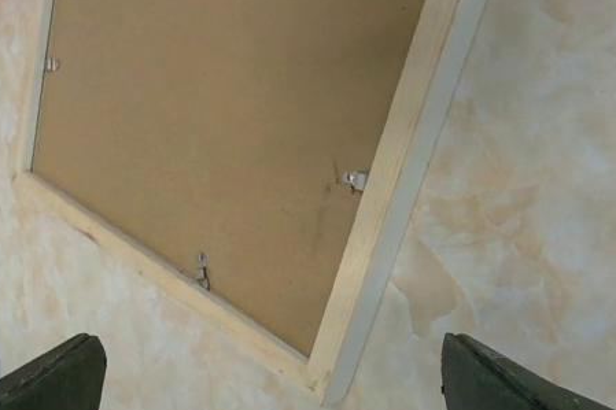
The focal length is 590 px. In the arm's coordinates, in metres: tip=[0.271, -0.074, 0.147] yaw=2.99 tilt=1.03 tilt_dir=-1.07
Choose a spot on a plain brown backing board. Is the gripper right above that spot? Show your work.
Plain brown backing board: at (227, 50)
Spot straight below the gripper: (503, 299)
Gap right in the picture: about -0.160 m
Gap up in the picture: about 0.124 m
Picture right, in the arm's axes = (cos(yaw), sin(yaw)) = (cos(2.99), sin(2.99)) = (-0.989, 0.151)
Picture up, in the arm's axes = (-sin(yaw), cos(yaw)) = (-0.151, -0.989)
Move = gap right * picture right + gap up * picture up = -0.160 * (-0.989, 0.151) + 0.124 * (-0.151, -0.989) = (0.140, -0.147) m
Target = tip + move = (0.271, -0.074) + (0.140, -0.147) = (0.411, -0.221) m
Distance to move = sqrt(0.140^2 + (-0.147)^2) = 0.203 m
Lined up (within 0.02 m)? 0.203 >= 0.02, so no
